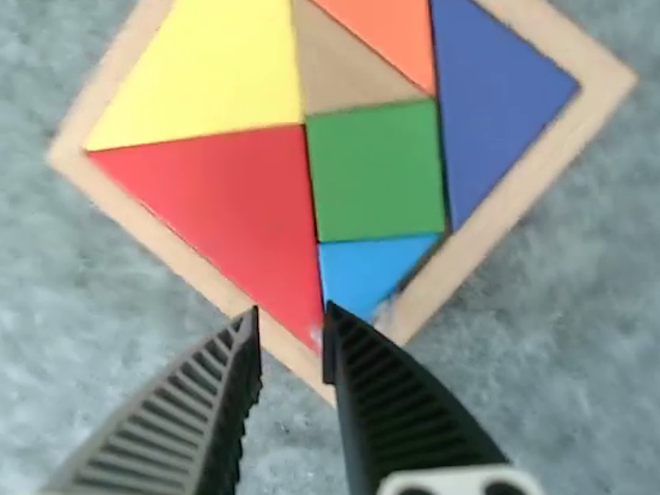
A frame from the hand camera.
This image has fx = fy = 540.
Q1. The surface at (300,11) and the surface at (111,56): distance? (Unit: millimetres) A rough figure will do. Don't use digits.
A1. Fifty-eight millimetres

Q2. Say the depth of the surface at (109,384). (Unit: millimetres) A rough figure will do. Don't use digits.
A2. One hundred seventy-nine millimetres

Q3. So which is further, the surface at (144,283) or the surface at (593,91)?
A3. The surface at (144,283)

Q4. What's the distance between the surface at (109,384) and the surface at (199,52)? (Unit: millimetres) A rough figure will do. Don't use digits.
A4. One hundred eleven millimetres

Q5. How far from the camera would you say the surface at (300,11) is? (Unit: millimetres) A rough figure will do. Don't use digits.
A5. One hundred forty-nine millimetres

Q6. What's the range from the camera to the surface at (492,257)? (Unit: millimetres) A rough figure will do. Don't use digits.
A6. One hundred fifty-seven millimetres

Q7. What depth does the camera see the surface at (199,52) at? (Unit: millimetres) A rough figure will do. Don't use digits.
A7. One hundred fifty-four millimetres

